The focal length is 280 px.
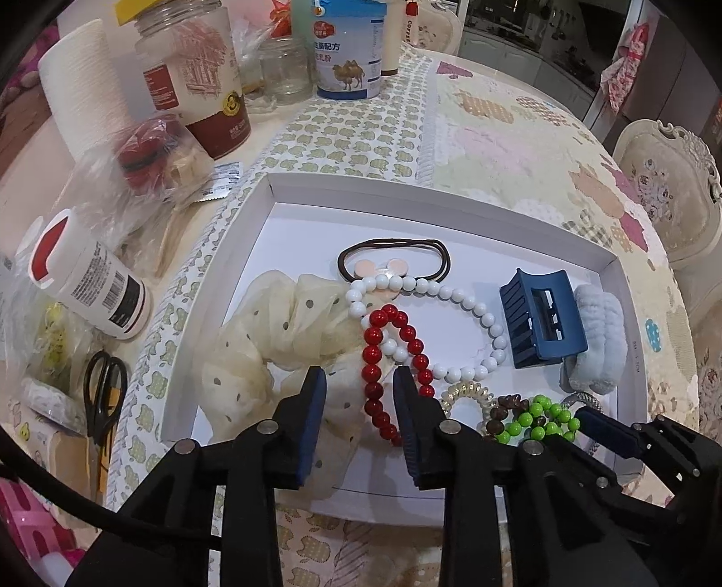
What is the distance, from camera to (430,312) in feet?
0.598

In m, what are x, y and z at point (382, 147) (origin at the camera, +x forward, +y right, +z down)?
(0.273, 0.023, -0.159)

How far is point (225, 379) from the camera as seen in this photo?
0.388ft

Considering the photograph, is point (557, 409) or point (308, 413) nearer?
point (308, 413)

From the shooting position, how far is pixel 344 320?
14.4cm

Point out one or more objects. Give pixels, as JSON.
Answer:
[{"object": "red bead bracelet", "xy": [383, 360]}]

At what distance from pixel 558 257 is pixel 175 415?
0.322m

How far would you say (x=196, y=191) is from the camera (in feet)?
0.719

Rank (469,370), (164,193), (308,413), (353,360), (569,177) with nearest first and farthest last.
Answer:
(308,413), (353,360), (469,370), (164,193), (569,177)

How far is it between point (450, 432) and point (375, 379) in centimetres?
6.1

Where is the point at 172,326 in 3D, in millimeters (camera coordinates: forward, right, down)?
(172, -140, 23)

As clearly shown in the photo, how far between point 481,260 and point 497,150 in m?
0.197

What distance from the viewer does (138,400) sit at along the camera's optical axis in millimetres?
140

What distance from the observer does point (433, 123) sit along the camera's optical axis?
1.012 feet

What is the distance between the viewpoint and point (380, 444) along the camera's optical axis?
143mm

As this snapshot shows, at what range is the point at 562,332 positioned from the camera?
0.500 ft

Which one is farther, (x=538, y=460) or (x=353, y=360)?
(x=353, y=360)

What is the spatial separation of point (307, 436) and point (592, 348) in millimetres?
187
